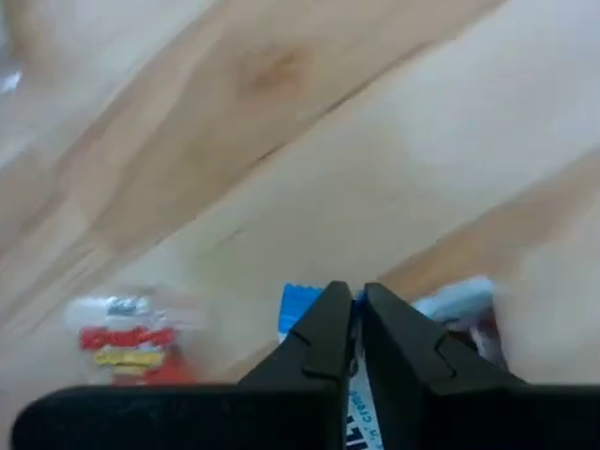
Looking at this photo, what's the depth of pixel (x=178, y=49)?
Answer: 0.109m.
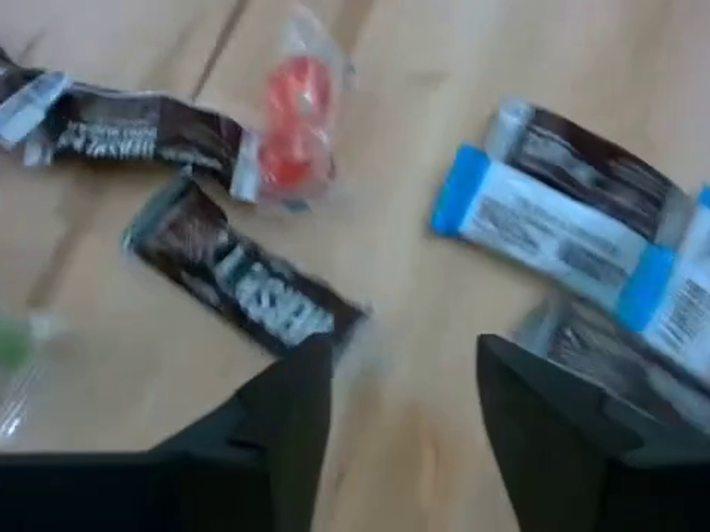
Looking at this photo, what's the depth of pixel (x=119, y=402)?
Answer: 0.142m.
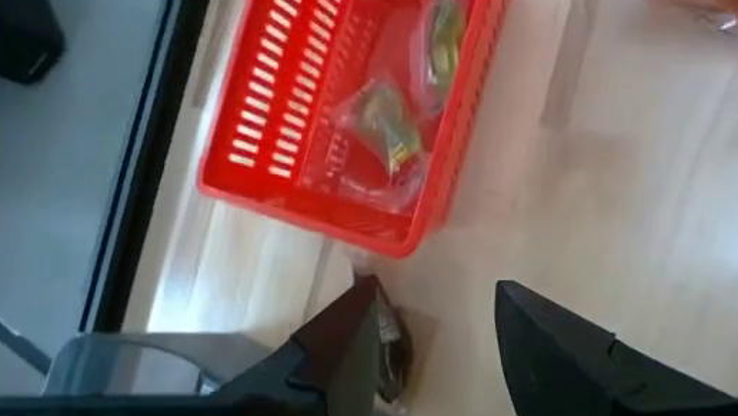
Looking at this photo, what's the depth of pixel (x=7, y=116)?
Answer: 2.057m.
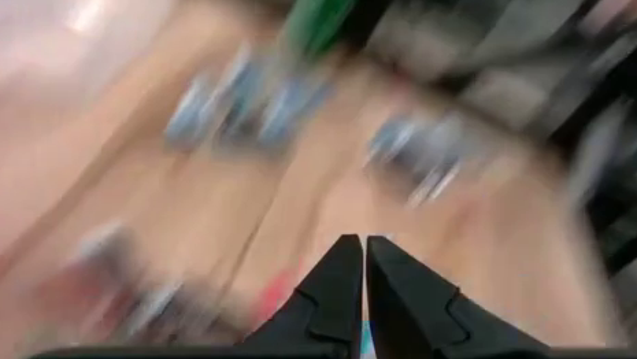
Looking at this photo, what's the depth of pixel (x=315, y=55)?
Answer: 0.574m.
